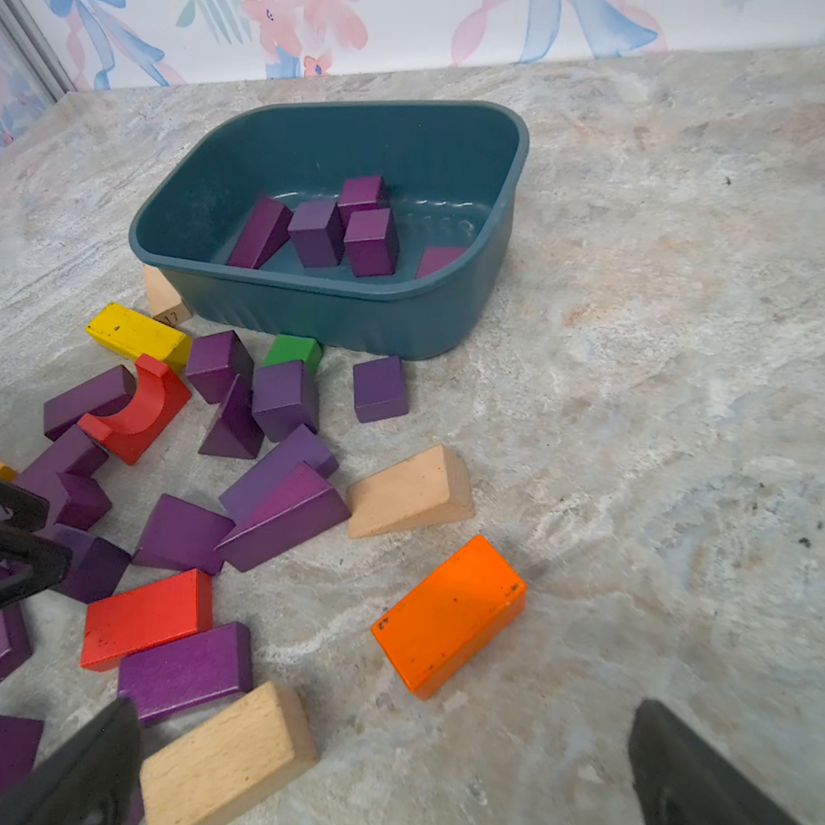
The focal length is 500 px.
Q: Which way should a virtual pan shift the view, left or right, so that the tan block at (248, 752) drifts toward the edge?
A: right
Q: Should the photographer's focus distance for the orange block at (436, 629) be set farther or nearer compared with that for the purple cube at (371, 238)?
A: nearer
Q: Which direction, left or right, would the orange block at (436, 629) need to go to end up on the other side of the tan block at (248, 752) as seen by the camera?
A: left
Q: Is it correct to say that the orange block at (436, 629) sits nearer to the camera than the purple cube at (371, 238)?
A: yes
